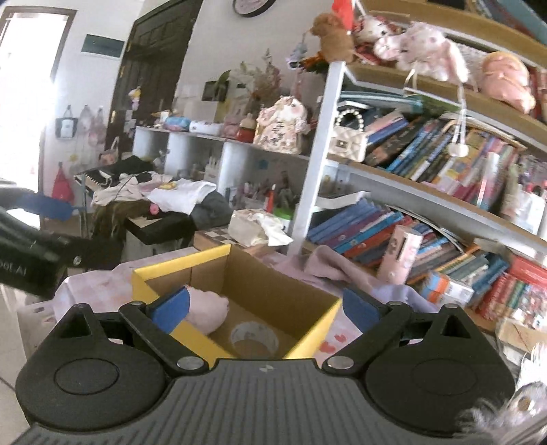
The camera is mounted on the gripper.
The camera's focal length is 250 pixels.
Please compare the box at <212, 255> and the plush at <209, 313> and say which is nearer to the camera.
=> plush
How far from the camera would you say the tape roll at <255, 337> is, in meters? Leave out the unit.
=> 0.402
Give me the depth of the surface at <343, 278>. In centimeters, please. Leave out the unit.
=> 62.2
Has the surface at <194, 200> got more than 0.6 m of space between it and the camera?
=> Yes
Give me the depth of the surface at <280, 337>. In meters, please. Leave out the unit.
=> 0.435
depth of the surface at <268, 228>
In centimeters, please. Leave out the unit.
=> 63.1
